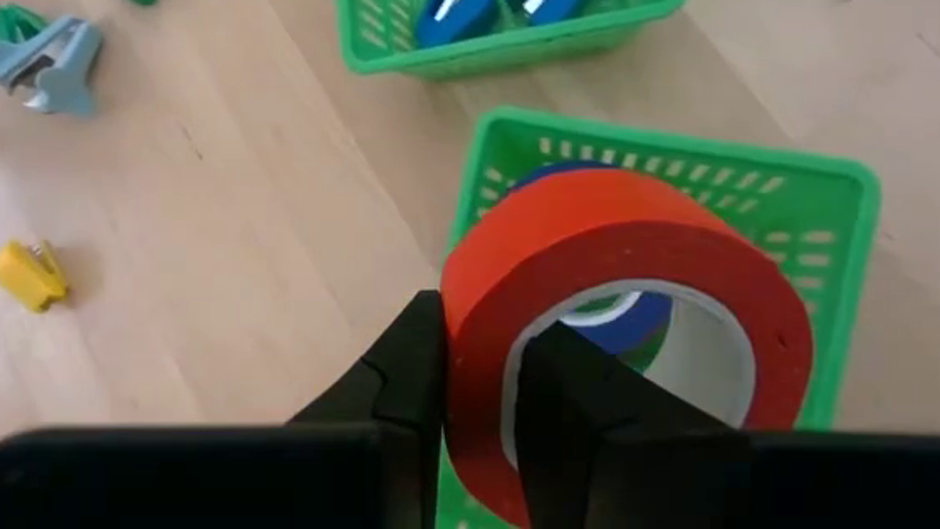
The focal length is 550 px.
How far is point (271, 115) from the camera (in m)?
0.264
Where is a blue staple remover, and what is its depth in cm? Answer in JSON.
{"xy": [42, 64], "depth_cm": 29.2}
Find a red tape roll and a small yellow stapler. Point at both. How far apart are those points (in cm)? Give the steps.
Red tape roll: at (598, 227), depth: about 7.8 cm
Small yellow stapler: at (22, 267), depth: about 27.9 cm
Gap in the image plane: about 23.4 cm
Depth gap = 27.9 - 7.8 = 20.1 cm
Total distance = sqrt(gap in the image plane^2 + depth gap^2) = sqrt(23.4^2 + 20.1^2) = 30.8 cm
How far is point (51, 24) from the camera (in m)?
0.310
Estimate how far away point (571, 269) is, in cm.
8.1
